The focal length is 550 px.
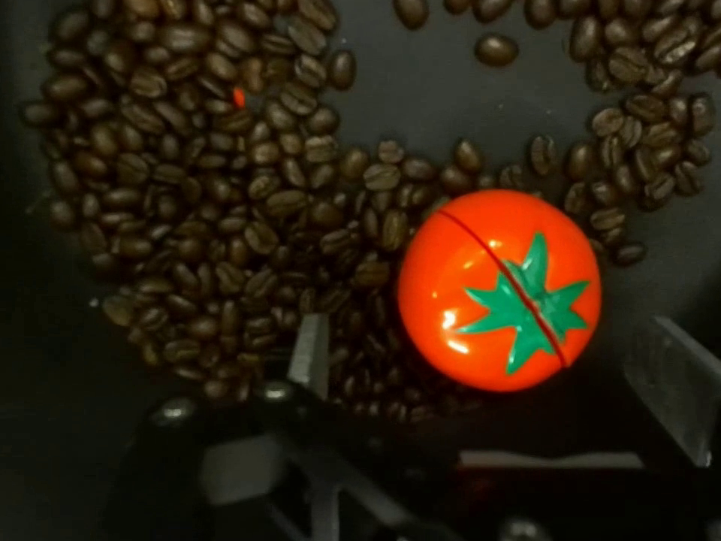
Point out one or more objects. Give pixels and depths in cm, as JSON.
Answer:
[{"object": "small orange-red fleck", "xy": [239, 98], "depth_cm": 16.9}, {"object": "tomato", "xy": [499, 289], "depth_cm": 15.2}]

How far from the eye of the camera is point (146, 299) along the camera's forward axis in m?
0.18

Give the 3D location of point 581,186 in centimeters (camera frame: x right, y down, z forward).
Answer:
(7.1, -2.7, 17.5)

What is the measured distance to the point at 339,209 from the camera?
0.18 meters

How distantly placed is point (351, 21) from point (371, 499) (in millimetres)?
131

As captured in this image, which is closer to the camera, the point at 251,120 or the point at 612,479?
the point at 612,479

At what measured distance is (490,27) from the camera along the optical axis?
16.0 centimetres

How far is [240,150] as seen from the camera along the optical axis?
174mm

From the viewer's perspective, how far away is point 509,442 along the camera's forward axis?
0.20 m

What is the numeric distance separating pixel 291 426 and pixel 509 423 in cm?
12.5

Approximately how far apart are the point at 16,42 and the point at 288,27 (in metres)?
0.08

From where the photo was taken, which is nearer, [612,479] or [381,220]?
[612,479]

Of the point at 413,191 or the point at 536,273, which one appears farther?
the point at 413,191

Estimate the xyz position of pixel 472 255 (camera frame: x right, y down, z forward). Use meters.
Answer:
(0.031, -0.004, 0.153)

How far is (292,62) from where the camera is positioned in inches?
6.51

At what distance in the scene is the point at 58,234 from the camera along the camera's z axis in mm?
171

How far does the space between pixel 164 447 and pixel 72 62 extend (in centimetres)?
12.3

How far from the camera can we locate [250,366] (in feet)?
0.63
